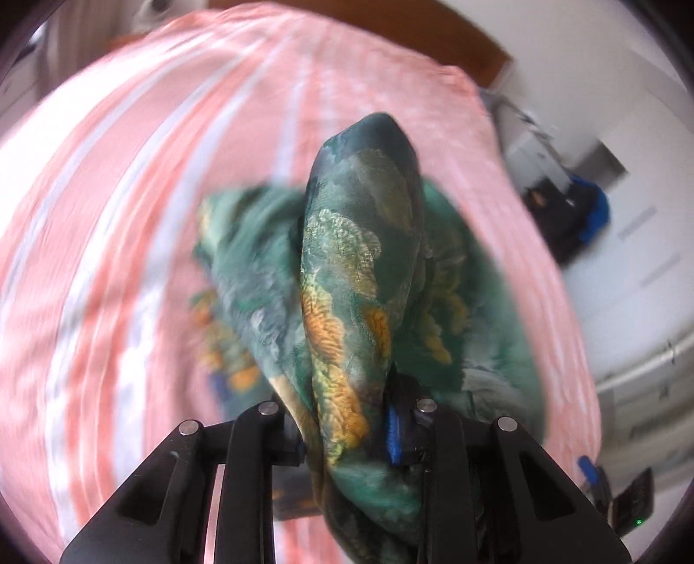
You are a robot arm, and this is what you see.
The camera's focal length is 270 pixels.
Input: Which is farther from the spot the photo was taken from, the spot at pixel <345, 310> or the spot at pixel <479, 111>? Reply in plain English.
Output: That would be the spot at pixel <479, 111>.
Input: Distance from the spot at pixel <550, 153> to the spot at pixel <345, 310>, in cm? Round it. Reply in plain English.
Output: That's roughly 192 centimetres.
Input: How far does the camera sit from the spot at pixel <474, 81>, in cm? Round it. Reply in plain English.
Output: That's 112 centimetres.
Input: I need the actual distance from the spot at pixel <564, 218> to the spot at pixel <195, 211>, not the on-screen one. In cm, please. Round it. Reply in plain English.
Output: Close to 194 centimetres.
Input: Am I right that the spot at pixel <210, 138> is closer to the camera than the spot at pixel <550, 153>, or not? Yes or no?
Output: yes
Input: Tell me the distance from the viewpoint to the spot at pixel <564, 218>. In cm, please. Round it. Reply in plain English.
Output: Its depth is about 125 centimetres.
Input: Can you tell how far the spot at pixel <195, 211> is from the camera, in cm? Round it. Reply in plain English.
Output: The spot at pixel <195, 211> sits about 25 centimetres away.
Input: How far do you reckon the spot at pixel <210, 138> is from the spot at pixel <479, 111>, in cm? Round it. Reply in plain English.
Output: Approximately 148 centimetres.
